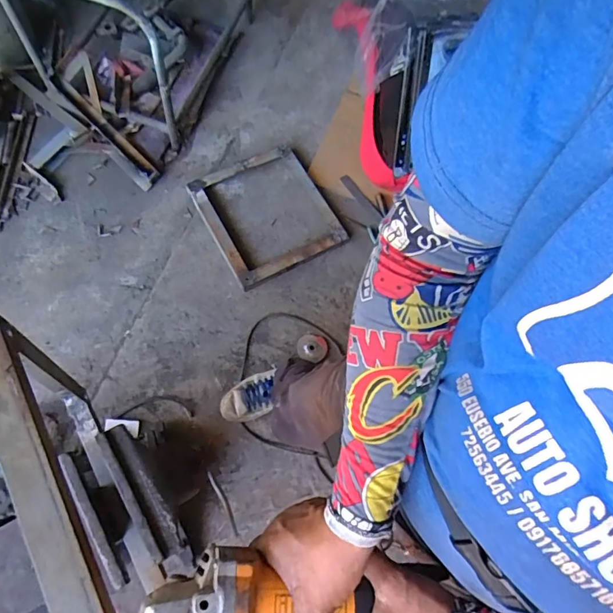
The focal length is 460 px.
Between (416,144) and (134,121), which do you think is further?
(134,121)

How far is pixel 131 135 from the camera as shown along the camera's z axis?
1.543 metres

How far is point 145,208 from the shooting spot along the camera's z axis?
149.4 centimetres

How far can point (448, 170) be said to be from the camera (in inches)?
10.34

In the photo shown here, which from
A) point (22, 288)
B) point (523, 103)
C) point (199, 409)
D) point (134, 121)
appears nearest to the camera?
point (523, 103)

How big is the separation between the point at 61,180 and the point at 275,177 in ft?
2.357

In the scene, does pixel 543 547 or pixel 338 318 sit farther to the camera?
pixel 338 318

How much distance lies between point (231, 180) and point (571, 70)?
4.488ft

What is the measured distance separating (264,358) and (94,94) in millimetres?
1095

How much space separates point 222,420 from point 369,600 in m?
0.906

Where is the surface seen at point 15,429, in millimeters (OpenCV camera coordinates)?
(-269, 113, 405)

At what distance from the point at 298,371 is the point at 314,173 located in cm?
87.9

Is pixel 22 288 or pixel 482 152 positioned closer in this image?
pixel 482 152

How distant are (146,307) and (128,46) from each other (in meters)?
0.930

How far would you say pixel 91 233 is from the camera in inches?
56.75

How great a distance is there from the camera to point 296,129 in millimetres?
1589

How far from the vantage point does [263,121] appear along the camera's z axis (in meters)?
1.608

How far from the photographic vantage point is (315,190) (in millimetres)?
1502

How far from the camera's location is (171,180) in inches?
59.15

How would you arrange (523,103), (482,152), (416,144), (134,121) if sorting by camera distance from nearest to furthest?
(523,103)
(482,152)
(416,144)
(134,121)

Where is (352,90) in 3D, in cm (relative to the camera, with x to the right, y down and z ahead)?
(14.7, -71.4, 155.6)

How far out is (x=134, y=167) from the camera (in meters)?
1.486

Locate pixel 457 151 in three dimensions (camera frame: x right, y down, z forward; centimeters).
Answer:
(8.0, -8.3, 25.6)
